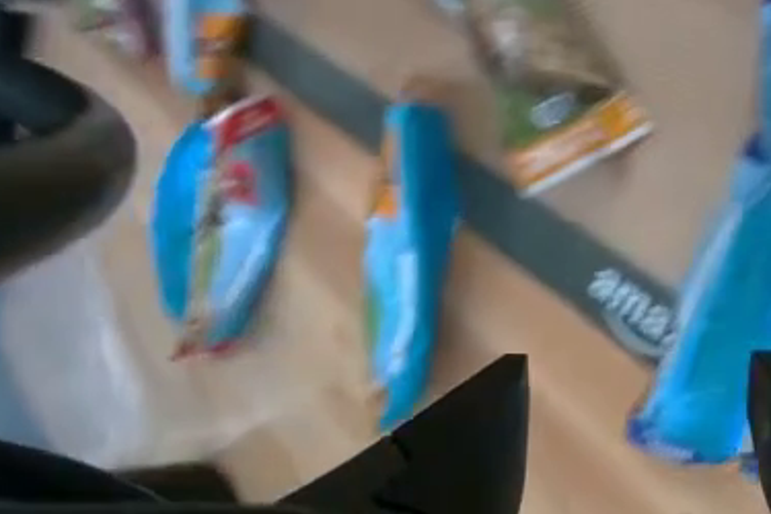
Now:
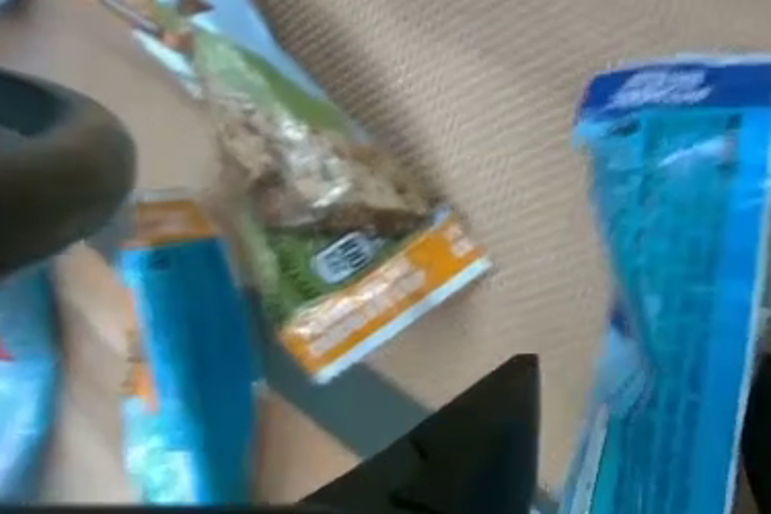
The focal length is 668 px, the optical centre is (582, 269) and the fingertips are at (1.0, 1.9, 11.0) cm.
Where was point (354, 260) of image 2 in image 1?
[558, 114]
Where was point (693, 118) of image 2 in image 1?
out of view
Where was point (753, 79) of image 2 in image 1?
out of view
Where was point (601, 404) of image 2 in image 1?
[734, 203]
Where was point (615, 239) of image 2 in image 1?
out of view
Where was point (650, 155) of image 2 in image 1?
out of view
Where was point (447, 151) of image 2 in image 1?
[629, 46]
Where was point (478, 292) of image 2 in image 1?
[637, 150]
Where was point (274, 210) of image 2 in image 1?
[509, 73]
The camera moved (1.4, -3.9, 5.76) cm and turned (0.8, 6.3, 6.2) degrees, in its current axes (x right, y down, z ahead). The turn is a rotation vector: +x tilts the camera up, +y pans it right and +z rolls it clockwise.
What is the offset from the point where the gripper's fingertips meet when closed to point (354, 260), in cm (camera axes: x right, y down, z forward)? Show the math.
In image 1: (558, 114)
Lens distortion: small
Corrected for the turn = (558, 114) rotated by (-0.8, -6.3, -6.2) degrees = (468, 130)
Shift in y = 130 - 260 = -130 px
Pixels from centre = 130 - 269 = -139 px
Depth = (focal length * move down - pixels from centre * move ahead) / shift = (668 * (-3.9) - (-139) * 5.76) / (-130) = (-2605.2 - (-800.64)) / (-130) = -1804.56 / (-130) = 13.9 cm
Right of the camera = (x - centre x) * depth / focal length = (354 - 582) * 13.9 / 668 = -4.7 cm
Down from the camera = (y - centre y) * depth / focal length = (260 - 269) * 13.9 / 668 = -0.2 cm
From the fingertips = (right, down, depth) - fingertips = (-4.7, -0.2, 13.9) - (1.0, 1.9, 11.0) = (-5.7, -2.1, 2.9) cm
Between the fingers? no
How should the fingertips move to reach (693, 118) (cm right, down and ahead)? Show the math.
In image 1: out of view, so can't triangulate
Depth by eye ≈ 9.6 cm
Right of the camera = (x - centre x) * depth / focal length = (693 - 582) * 9.6 / 668 = 1.6 cm
Down from the camera = (y - centre y) * depth / focal length = (118 - 269) * 9.6 / 668 = -2.2 cm
From the fingertips = (right, down, depth) - fingertips = (1.6, -2.2, 9.6) - (1.0, 1.9, 11.0) = (0.6, -4.1, -1.4) cm
Between the fingers? no
